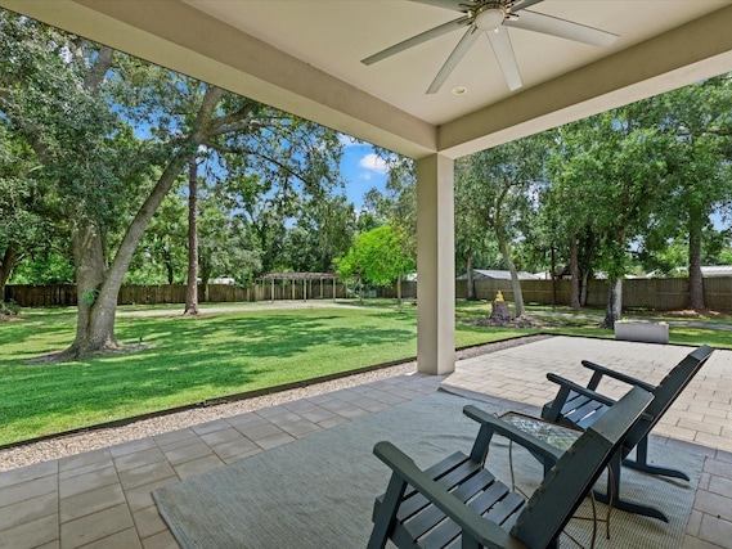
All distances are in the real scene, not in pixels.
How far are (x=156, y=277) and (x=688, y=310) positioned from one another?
27132 millimetres

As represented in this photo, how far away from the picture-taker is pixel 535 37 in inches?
106

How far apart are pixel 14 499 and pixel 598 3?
16.1ft

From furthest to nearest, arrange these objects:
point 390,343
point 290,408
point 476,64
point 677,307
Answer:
point 677,307
point 390,343
point 290,408
point 476,64

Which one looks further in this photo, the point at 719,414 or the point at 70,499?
the point at 719,414

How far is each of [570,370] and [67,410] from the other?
6.21 m

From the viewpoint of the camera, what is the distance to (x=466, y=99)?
147 inches

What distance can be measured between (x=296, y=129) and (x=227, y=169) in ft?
9.11

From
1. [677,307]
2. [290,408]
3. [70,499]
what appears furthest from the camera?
[677,307]

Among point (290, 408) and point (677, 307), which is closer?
point (290, 408)

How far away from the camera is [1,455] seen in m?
2.87

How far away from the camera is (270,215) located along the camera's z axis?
13.0 meters

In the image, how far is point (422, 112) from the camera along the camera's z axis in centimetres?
405

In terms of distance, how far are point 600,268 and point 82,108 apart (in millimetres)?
11881

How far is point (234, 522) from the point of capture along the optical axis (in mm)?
1902

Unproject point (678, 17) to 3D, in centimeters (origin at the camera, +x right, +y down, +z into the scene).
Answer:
(230, -189, 249)

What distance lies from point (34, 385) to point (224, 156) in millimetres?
6444

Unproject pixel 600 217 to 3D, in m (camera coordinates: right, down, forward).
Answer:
(6.09, -1.47, 8.90)

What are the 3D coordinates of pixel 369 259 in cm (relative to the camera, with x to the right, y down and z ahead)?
(26, -88, 2016)

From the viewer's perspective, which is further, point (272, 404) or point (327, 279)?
point (327, 279)

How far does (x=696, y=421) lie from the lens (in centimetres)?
310

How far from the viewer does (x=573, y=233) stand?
43.6 ft

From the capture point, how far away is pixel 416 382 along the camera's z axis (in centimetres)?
440
